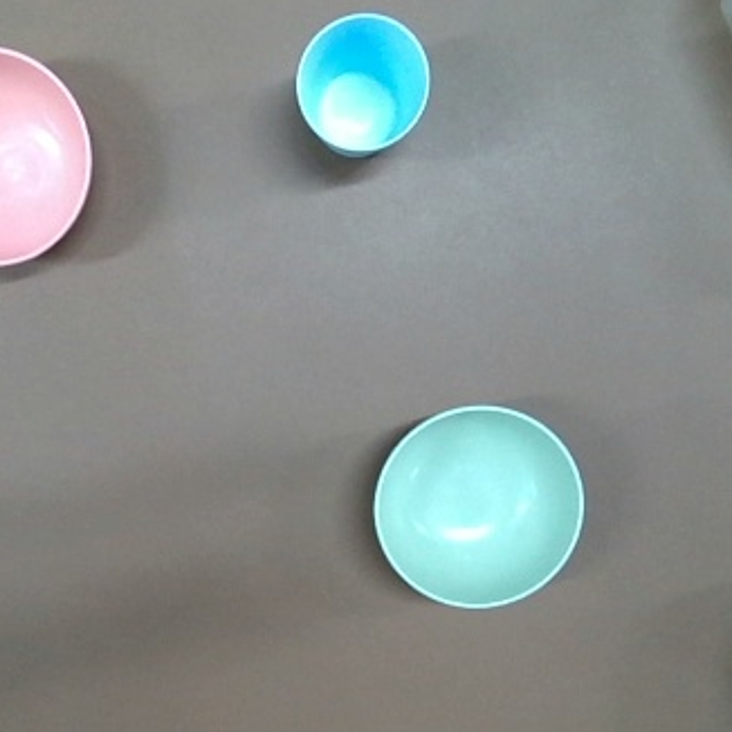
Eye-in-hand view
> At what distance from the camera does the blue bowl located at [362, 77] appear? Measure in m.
around 0.57 meters
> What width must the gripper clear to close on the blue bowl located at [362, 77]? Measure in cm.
around 8 centimeters
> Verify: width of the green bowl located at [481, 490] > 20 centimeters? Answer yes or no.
no
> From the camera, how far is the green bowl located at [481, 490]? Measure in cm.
around 61 centimeters
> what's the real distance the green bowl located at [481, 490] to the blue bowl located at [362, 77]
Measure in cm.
around 29 centimeters
